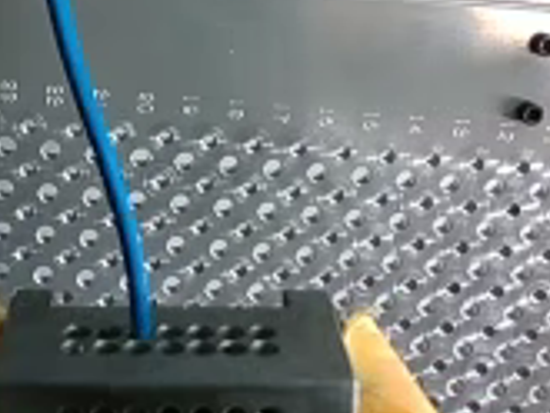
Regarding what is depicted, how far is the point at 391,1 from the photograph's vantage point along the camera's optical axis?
0.43 metres

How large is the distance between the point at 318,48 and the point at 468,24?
64 millimetres

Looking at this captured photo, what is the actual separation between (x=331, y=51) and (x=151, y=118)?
8.3 centimetres

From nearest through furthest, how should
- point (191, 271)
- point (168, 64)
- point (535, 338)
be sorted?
point (168, 64)
point (191, 271)
point (535, 338)

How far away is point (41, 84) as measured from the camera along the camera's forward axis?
42.7 cm

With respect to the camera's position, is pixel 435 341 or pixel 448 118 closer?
pixel 448 118

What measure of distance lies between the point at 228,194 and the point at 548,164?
0.469 feet

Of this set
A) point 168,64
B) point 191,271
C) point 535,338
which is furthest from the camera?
point 535,338

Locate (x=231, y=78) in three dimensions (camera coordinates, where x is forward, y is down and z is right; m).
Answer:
(0.437, -0.056, -0.019)

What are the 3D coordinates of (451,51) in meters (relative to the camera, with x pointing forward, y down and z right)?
(0.445, -0.067, 0.075)

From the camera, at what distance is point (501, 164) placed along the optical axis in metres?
0.46

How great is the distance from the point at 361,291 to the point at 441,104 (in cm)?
9.3

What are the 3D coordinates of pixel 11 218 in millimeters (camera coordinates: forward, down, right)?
(444, 5, -119)

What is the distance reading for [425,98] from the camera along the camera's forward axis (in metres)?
0.45

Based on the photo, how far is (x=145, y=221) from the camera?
1.482 feet

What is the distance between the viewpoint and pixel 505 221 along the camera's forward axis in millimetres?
472

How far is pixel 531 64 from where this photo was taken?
451mm

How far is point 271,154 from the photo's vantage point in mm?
449

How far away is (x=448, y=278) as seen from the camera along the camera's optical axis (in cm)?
47.8

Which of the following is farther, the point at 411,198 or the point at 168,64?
the point at 411,198

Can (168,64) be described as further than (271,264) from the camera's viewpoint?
No

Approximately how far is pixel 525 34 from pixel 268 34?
0.11 metres

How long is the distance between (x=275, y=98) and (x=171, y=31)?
0.05 meters
